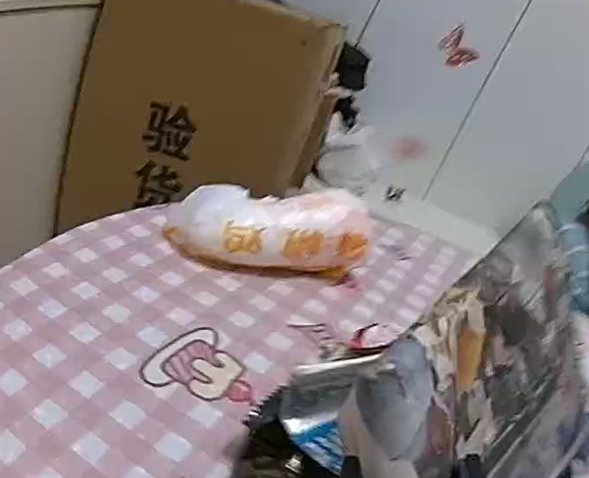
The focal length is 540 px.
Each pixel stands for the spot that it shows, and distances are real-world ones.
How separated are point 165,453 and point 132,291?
10.7 cm

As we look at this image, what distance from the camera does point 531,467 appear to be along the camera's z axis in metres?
0.141

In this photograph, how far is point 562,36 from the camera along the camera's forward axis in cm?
141.4

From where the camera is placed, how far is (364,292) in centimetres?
35.4

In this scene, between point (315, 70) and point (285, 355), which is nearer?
point (285, 355)

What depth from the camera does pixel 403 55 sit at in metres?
1.533

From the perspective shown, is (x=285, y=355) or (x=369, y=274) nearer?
(x=285, y=355)

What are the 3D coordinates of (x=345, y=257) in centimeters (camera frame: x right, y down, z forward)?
(3.2, 1.2, 34.0)

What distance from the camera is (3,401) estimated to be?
0.186 m

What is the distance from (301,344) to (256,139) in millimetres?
742

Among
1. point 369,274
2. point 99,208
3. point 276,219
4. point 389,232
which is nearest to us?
point 276,219

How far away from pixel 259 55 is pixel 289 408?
0.824 m

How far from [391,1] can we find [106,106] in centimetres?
91.0

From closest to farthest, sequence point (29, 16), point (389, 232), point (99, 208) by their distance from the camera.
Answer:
point (389, 232) < point (29, 16) < point (99, 208)

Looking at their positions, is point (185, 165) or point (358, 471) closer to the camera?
point (358, 471)

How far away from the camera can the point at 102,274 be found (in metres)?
0.281

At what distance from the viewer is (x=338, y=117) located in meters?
1.443

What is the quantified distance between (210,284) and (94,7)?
0.857 meters

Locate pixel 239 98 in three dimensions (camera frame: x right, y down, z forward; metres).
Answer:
(-0.105, -0.254, 0.951)

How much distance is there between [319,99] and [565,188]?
91.4 centimetres

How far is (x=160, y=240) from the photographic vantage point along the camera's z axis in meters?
0.331

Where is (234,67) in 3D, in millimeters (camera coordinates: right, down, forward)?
(-116, -306, 930)

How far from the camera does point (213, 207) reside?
326mm
